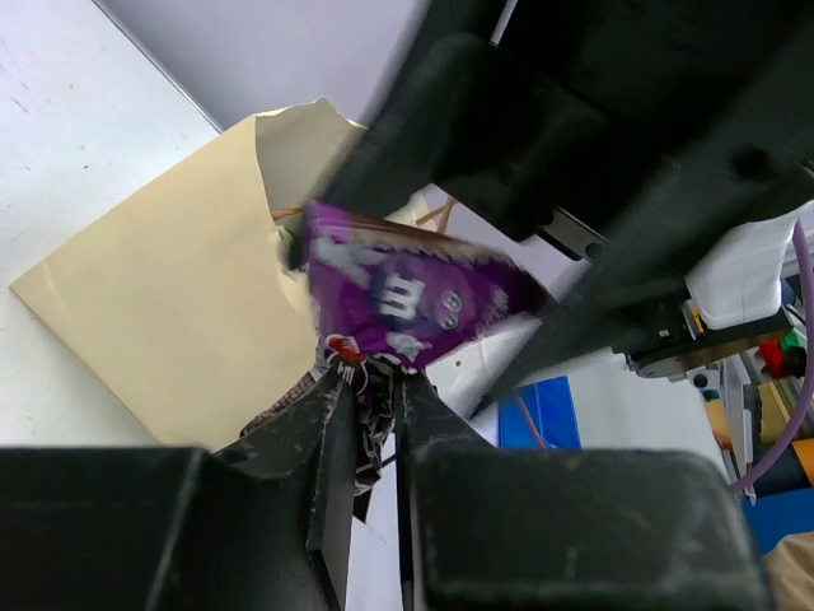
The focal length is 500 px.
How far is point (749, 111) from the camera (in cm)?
10.9
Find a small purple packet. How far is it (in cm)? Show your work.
Position in the image: (402, 293)
Edge pixels: (399, 364), (434, 232)
Span in the image = sqrt((434 - 399)^2 + (364 - 232)^2) = 137 px
True span ≈ 2.9 cm
Distance = focal length * true span / span in the image = 500 * 2.9 / 137 = 10.6 cm
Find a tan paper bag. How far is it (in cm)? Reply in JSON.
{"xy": [171, 295], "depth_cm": 31.6}
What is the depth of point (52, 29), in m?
0.502
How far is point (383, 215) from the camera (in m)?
0.156
